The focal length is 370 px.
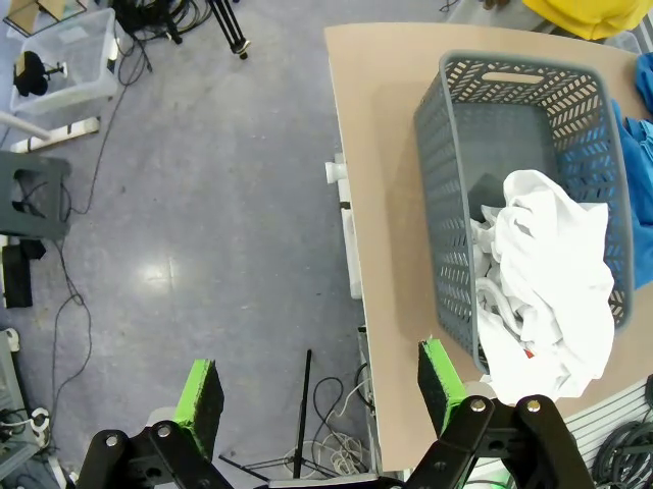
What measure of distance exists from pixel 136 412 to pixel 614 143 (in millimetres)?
1690

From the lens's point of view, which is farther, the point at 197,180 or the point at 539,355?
the point at 197,180

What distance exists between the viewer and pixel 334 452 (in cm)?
131.6

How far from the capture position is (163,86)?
126.8 centimetres

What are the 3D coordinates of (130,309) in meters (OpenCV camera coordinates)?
(-0.759, 0.242, 1.286)

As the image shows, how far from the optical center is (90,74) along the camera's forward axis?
1244mm

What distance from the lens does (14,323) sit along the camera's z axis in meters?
1.27

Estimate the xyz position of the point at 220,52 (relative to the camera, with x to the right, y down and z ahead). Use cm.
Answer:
(-40.9, -76.3, 127.1)

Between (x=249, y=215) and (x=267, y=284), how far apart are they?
0.26 metres

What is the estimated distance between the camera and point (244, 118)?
1.28 m

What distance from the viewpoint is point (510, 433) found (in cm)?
8.6

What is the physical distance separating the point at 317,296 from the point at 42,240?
1214 millimetres

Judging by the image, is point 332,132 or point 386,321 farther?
point 332,132

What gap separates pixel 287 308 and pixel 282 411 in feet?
1.35

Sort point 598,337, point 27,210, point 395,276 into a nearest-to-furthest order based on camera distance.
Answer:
point 598,337 → point 395,276 → point 27,210

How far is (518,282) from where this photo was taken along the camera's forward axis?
290mm

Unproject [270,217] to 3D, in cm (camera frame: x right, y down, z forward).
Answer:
(-19.2, -10.4, 129.4)

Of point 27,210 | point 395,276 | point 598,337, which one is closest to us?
point 598,337

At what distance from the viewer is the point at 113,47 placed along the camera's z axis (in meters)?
1.14

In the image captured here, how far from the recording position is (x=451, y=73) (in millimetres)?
335

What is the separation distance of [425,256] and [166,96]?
1.27 m

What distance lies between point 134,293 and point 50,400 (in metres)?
0.78
